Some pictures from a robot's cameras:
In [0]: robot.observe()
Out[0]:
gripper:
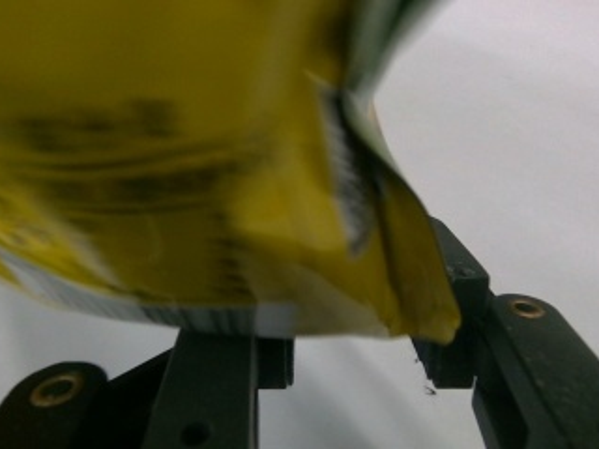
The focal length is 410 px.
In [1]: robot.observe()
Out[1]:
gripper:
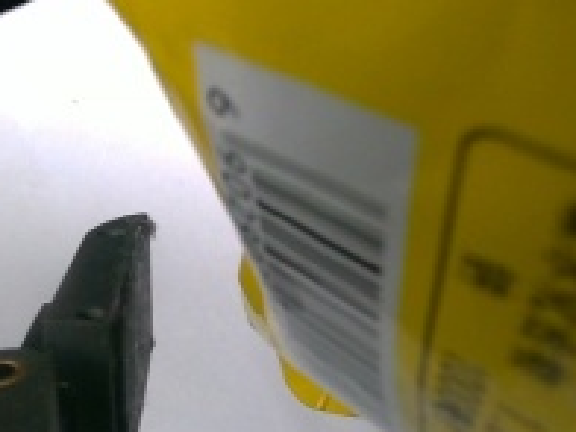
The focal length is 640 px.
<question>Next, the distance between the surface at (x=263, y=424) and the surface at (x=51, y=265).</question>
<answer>3.9 in</answer>
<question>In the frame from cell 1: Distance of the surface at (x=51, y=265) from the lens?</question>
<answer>8.7 in</answer>
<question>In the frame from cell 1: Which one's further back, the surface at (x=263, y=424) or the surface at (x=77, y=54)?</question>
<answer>the surface at (x=77, y=54)</answer>
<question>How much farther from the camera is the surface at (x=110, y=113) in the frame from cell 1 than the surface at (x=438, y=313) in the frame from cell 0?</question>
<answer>8.1 in</answer>
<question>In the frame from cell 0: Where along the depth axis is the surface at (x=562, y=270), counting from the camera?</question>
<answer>5.5 in</answer>
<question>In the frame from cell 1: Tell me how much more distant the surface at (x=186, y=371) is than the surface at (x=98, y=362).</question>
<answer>4.3 in</answer>
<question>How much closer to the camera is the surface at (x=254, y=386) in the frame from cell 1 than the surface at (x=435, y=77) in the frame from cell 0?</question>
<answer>2.3 in</answer>
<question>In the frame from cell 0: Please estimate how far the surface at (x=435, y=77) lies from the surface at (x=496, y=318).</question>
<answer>8.2 in</answer>
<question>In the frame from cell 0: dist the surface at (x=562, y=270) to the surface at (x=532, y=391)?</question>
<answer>4.2 in</answer>
